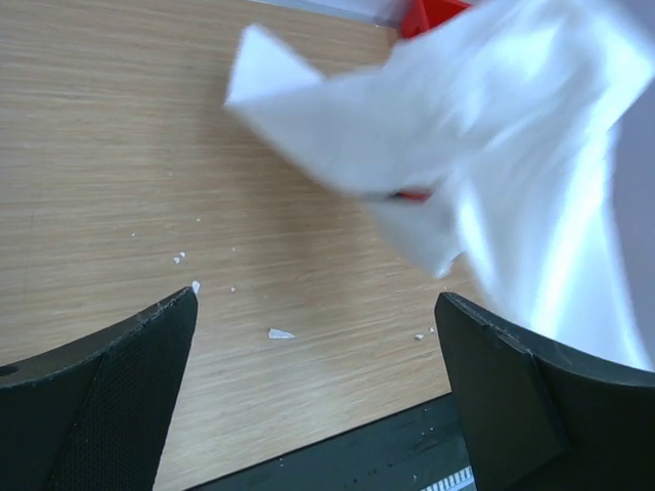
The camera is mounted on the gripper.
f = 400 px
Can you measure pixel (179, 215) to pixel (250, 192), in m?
approx. 0.103 metres
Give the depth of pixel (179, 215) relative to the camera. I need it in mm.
approx. 518 millimetres
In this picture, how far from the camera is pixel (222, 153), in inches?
approx. 22.4 inches
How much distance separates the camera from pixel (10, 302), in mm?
approx. 416 millimetres
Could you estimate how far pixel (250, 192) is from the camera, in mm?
approx. 571 millimetres
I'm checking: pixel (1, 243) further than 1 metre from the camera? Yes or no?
no
